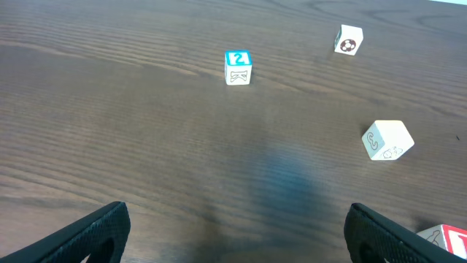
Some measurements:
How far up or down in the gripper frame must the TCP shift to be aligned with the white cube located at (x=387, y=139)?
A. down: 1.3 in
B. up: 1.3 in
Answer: A
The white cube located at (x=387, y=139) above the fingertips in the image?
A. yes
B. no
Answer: A
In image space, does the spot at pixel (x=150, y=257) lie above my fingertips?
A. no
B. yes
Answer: A
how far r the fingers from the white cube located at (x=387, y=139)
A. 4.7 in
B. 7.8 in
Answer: B
